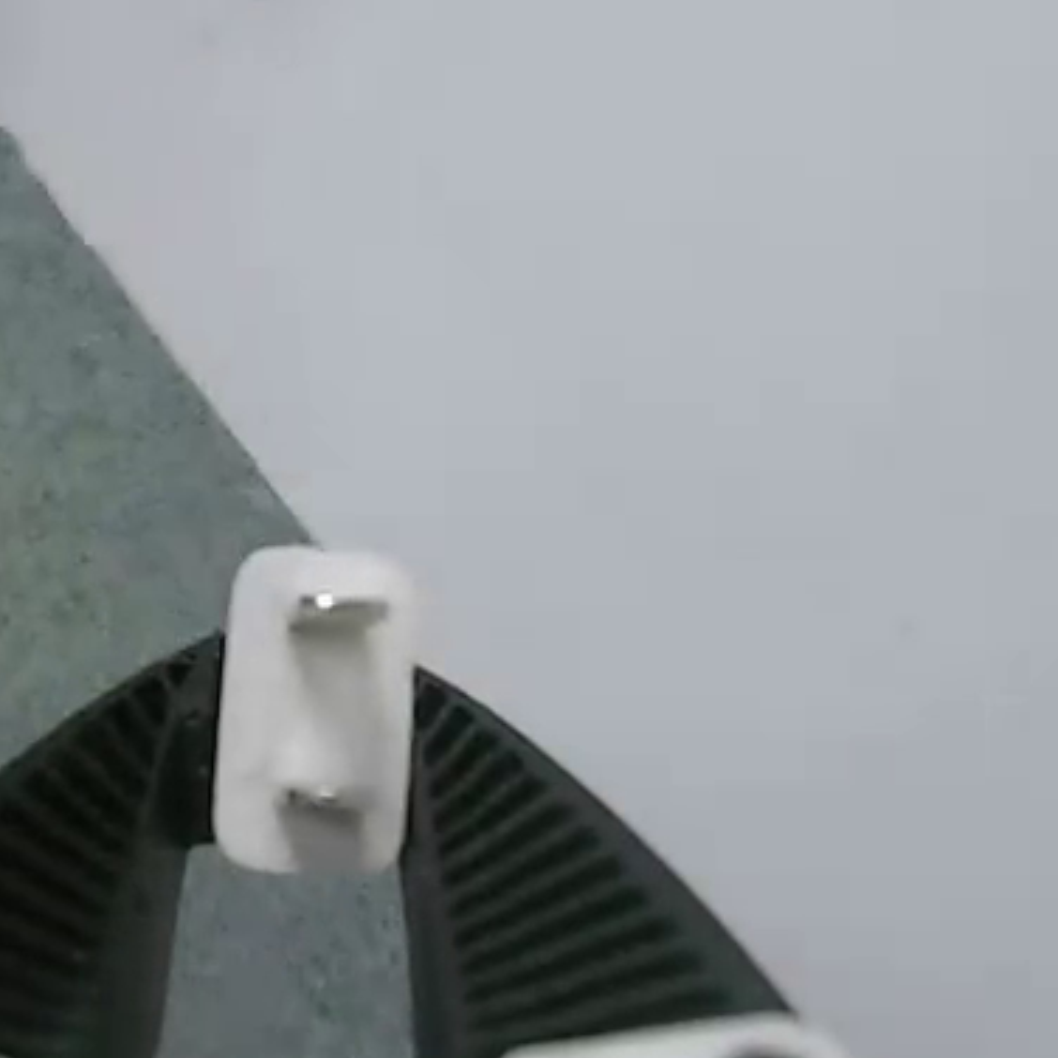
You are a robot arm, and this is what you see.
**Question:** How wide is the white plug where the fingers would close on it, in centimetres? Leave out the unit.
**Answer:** 1.8

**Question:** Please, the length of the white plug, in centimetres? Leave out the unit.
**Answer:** 3.0

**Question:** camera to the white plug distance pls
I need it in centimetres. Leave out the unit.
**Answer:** 12.1

